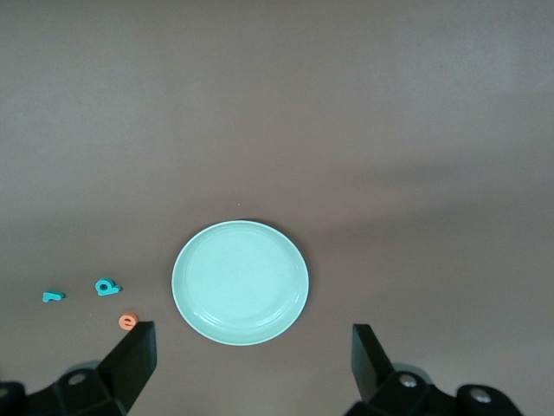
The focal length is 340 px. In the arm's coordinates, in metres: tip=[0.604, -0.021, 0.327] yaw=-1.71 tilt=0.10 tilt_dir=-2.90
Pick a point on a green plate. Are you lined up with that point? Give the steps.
Green plate: at (240, 281)
Where the gripper would land: (261, 204)
Error right in the picture: about -0.034 m
Error up in the picture: about -0.118 m
Picture right, in the arm's axes = (cos(yaw), sin(yaw)) = (cos(-1.71), sin(-1.71)) = (-0.139, -0.990)
Picture up, in the arm's axes = (-sin(yaw), cos(yaw)) = (0.990, -0.139)
Move = error right * picture right + error up * picture up = -0.034 * (-0.139, -0.990) + (-0.118) * (0.990, -0.139) = (-0.112, 0.050) m
Target = tip + move = (0.604, -0.021) + (-0.112, 0.050) = (0.492, 0.029) m
Length of the move = sqrt((-0.112)^2 + 0.050^2) = 0.123 m
Lined up (within 0.02 m)? 0.123 >= 0.02, so no
